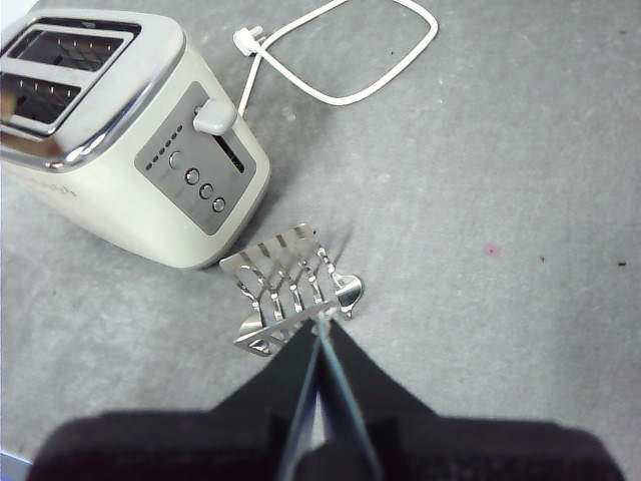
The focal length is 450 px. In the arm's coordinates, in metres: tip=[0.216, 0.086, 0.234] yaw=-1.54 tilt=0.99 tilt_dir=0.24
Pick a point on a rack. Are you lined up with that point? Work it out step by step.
Rack: at (295, 286)
Going straight down, the gripper lands at: (424, 450)
Error right in the image ≈ -0.098 m
Error up in the image ≈ 0.137 m
Image right, in the arm's axes = (cos(yaw), sin(yaw)) = (cos(-1.54), sin(-1.54)) = (0.031, -1.000)
Image up, in the arm's axes = (-sin(yaw), cos(yaw)) = (1.000, 0.031)
Move = error right × image right + error up × image up = -0.098 × (0.031, -1.000) + 0.137 × (1.000, 0.031) = (0.134, 0.102) m
New position = tip + move = (0.216, 0.086) + (0.134, 0.102) = (0.350, 0.188) m
Distance to move = √(0.134² + 0.102²) = 0.168 m
Lined up (within 0.02 m)? 0.168 ≥ 0.02, so no
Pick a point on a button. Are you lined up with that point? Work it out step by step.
Button: at (192, 176)
Going straight down, the gripper lands at: (424, 450)
Error right in the image ≈ -0.148 m
Error up in the image ≈ 0.190 m
Image right, in the arm's axes = (cos(yaw), sin(yaw)) = (cos(-1.54), sin(-1.54)) = (0.031, -1.000)
Image up, in the arm's axes = (-sin(yaw), cos(yaw)) = (1.000, 0.031)
Move = error right × image right + error up × image up = -0.148 × (0.031, -1.000) + 0.190 × (1.000, 0.031) = (0.185, 0.154) m
New position = tip + move = (0.216, 0.086) + (0.185, 0.154) = (0.401, 0.240) m
Distance to move = √(0.185² + 0.154²) = 0.241 m
Lined up (within 0.02 m)? 0.241 ≥ 0.02, so no
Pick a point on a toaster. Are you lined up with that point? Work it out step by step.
Toaster: at (111, 131)
Going straight down, the gripper lands at: (424, 450)
Error right in the image ≈ -0.163 m
Error up in the image ≈ 0.172 m
Image right, in the arm's axes = (cos(yaw), sin(yaw)) = (cos(-1.54), sin(-1.54)) = (0.031, -1.000)
Image up, in the arm's axes = (-sin(yaw), cos(yaw)) = (1.000, 0.031)
Move = error right × image right + error up × image up = -0.163 × (0.031, -1.000) + 0.172 × (1.000, 0.031) = (0.167, 0.168) m
New position = tip + move = (0.216, 0.086) + (0.167, 0.168) = (0.383, 0.254) m
Distance to move = √(0.167² + 0.168²) = 0.237 m
Lined up (within 0.02 m)? 0.237 ≥ 0.02, so no
